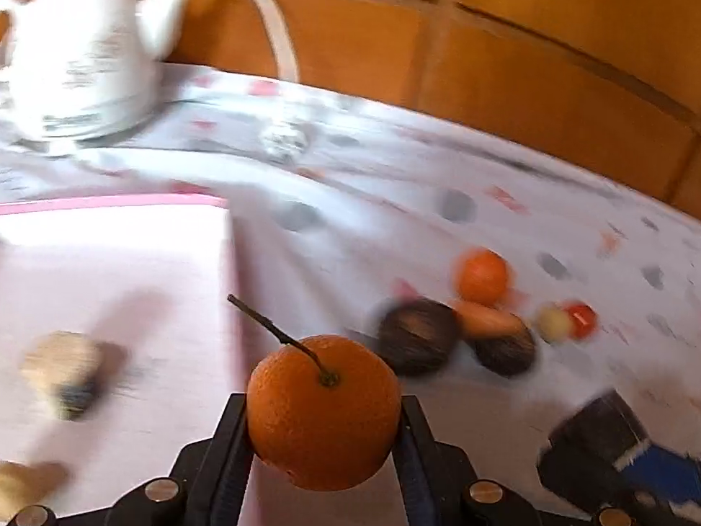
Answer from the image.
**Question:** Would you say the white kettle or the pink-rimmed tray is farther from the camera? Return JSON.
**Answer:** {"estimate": "white kettle"}

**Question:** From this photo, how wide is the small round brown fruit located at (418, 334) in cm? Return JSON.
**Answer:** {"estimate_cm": 4.3}

